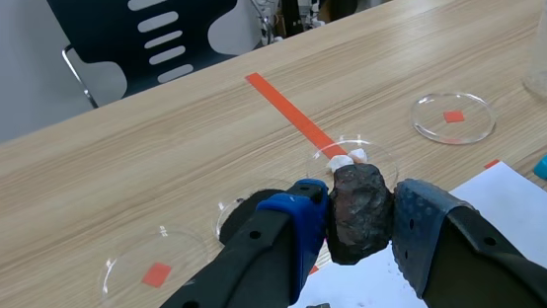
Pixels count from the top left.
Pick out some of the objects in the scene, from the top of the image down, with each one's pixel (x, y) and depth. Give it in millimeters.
1. red tape strip: [296, 117], 461 mm
2. clear glass dish: [449, 117], 435 mm
3. white stone: [338, 161], 385 mm
4. clear glass dish: [317, 165], 402 mm
5. red tape strip: [157, 274], 325 mm

